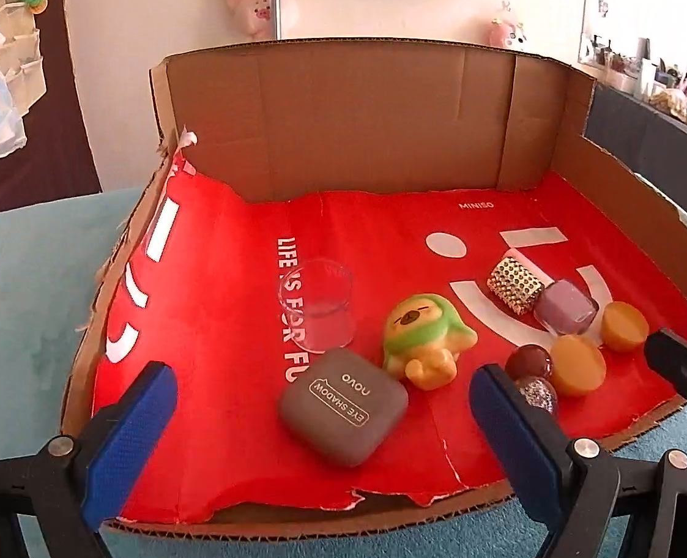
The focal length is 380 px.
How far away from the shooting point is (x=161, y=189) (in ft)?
0.702

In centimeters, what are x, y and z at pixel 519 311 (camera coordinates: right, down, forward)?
(10.9, 2.1, 21.6)

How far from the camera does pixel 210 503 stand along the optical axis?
12.8 centimetres

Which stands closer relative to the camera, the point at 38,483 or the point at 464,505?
the point at 38,483

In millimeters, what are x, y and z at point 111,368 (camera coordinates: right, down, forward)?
(-95, 38, 131)

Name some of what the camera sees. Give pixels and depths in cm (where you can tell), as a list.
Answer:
- dark red glitter bottle [530,376]: 16.1 cm
- clear glass [319,309]
- green-and-yellow toy [426,339]: 16.5 cm
- studded gold cylinder [514,287]: 21.6 cm
- grey eye-shadow case [343,416]: 15.3 cm
- purple nail polish bottle [566,306]: 20.1 cm

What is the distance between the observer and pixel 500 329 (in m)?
0.212

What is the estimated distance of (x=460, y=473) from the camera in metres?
0.146

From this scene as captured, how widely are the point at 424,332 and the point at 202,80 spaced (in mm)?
230

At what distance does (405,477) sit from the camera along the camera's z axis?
0.475 ft

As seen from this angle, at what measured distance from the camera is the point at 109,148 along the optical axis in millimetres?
1093

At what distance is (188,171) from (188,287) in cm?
11.4

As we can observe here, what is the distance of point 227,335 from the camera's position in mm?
200

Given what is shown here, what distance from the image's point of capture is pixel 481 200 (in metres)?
0.328

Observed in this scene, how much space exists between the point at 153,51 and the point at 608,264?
1.236 m

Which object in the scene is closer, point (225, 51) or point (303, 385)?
point (303, 385)

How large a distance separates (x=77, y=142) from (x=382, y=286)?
4.168 feet

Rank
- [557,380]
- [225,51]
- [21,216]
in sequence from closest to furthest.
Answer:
[557,380]
[225,51]
[21,216]
